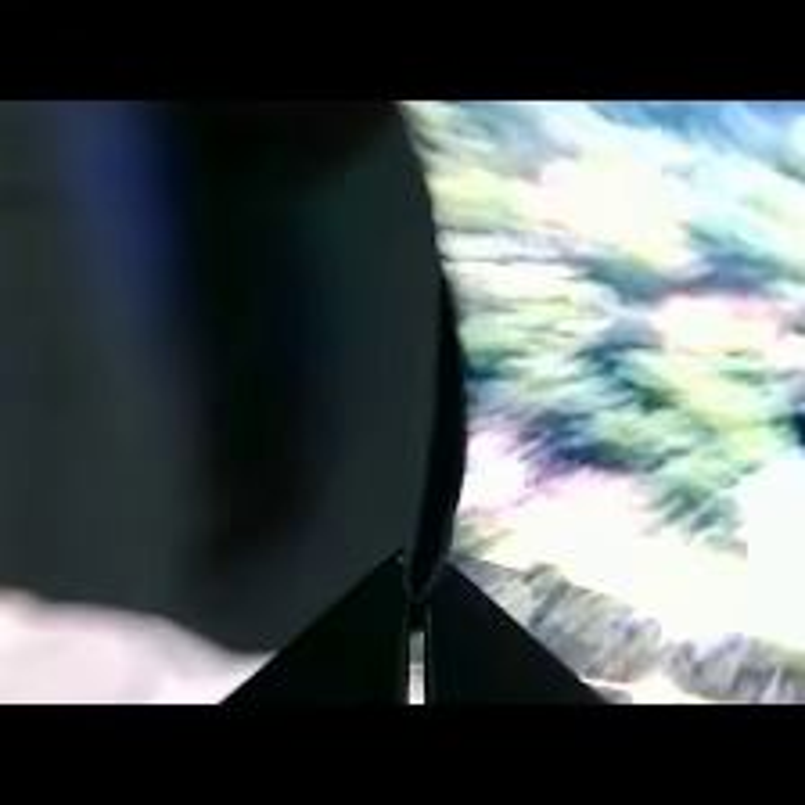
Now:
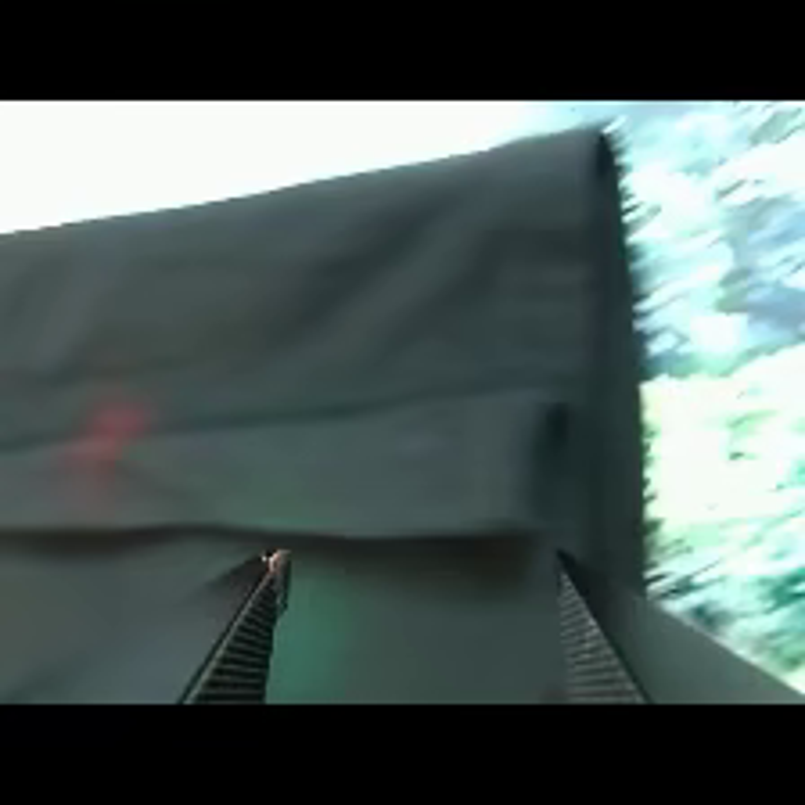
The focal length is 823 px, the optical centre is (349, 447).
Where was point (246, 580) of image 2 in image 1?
on the gripper
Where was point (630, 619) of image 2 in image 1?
on the gripper
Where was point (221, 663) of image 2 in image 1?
on the gripper
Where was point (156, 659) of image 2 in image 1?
on the gripper
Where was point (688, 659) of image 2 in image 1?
on the gripper
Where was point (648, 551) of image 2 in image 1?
moved
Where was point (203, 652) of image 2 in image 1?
on the gripper
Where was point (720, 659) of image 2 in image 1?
on the gripper
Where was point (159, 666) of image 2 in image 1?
on the gripper
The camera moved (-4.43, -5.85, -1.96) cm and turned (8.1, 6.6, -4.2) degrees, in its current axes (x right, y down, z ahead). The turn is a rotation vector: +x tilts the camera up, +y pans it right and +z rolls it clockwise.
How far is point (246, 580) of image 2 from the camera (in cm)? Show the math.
In image 1: it moves with the camera, so can't triangulate
Depth by eye: about 14.6 cm
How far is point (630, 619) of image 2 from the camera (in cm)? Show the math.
In image 1: it moves with the camera, so can't triangulate
Depth by eye: about 12.9 cm
